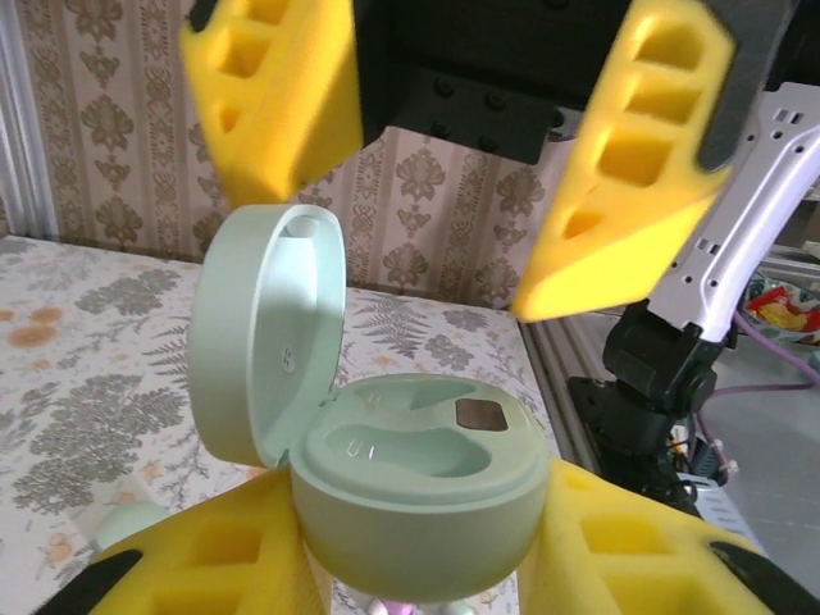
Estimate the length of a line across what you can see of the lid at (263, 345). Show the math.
True size ≈ 3.8 cm
Edge pixels: (250, 465), (279, 206)
Size in pixels = √((279 - 250)² + (465 - 206)²) = 261 px
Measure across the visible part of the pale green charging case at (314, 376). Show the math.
True size ≈ 5.8 cm
Edge pixels: (204, 266), (509, 572)
Size in pixels = √((509 - 204)² + (572 - 266)²) = 432 px
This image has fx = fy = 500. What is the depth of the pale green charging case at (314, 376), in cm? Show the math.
Depth = focal length · true size / size in pixels = 500 · 5.8 / 432 = 6.7 cm
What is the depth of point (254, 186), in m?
0.101
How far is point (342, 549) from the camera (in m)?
0.065
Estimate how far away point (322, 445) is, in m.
0.072
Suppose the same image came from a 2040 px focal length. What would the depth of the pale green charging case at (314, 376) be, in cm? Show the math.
Depth = focal length · true size / size in pixels = 2040 · 5.8 / 432 = 27.4 cm
